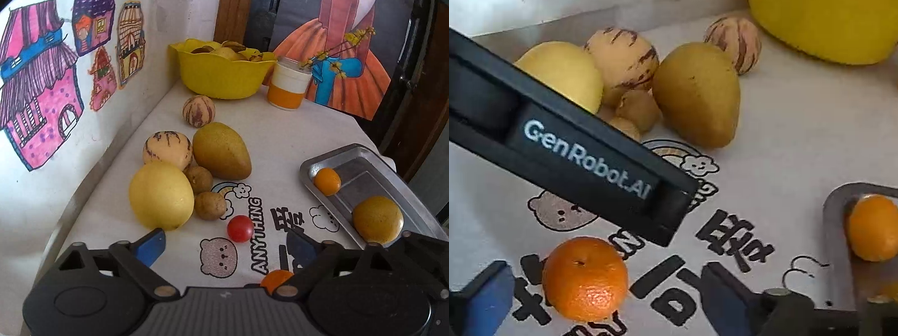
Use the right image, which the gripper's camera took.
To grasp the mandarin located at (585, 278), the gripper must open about 33 millimeters.
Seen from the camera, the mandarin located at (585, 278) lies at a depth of 165 millimeters.
